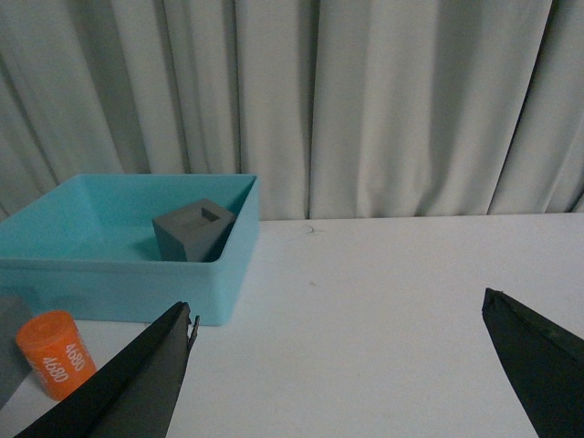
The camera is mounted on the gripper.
Prompt: Is it a move to the right to line the TCP up with the recessed cube at (193, 232)?
Response: No.

Prompt: is the orange cylinder left of the jaws
Response: Yes.

Prompt: How far forward of the tool tip is the recessed cube at (193, 232), along the tool axis? Roughly is fine.
Response: Approx. 33 cm.

Prompt: What vertical offset, in the gripper frame, lies between the orange cylinder and the gripper's approach axis? Roughly is fine.
Response: 19 cm down.

